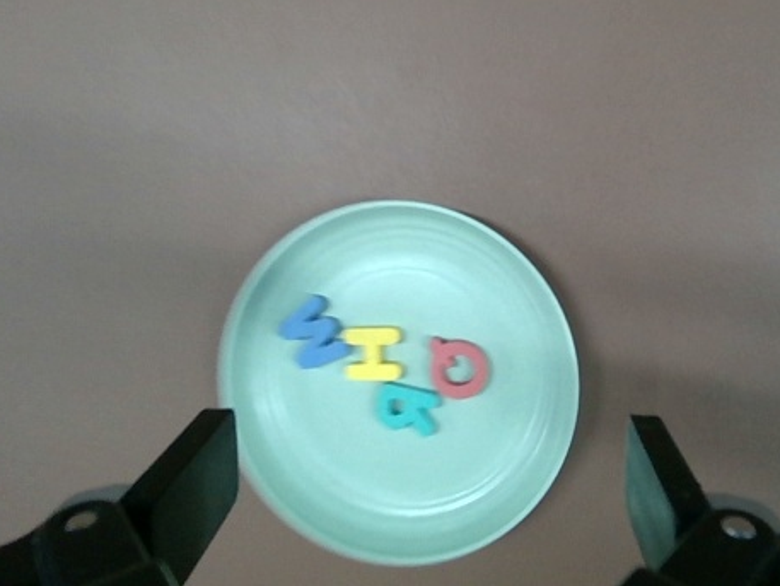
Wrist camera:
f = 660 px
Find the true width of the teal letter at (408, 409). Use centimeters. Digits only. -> 3.2
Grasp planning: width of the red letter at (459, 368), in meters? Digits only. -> 0.033
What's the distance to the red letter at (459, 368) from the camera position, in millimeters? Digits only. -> 379
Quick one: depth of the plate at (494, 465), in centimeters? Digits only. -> 37.3
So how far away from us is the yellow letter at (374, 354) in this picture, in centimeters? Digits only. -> 37.8
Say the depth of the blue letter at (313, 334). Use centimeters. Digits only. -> 38.2
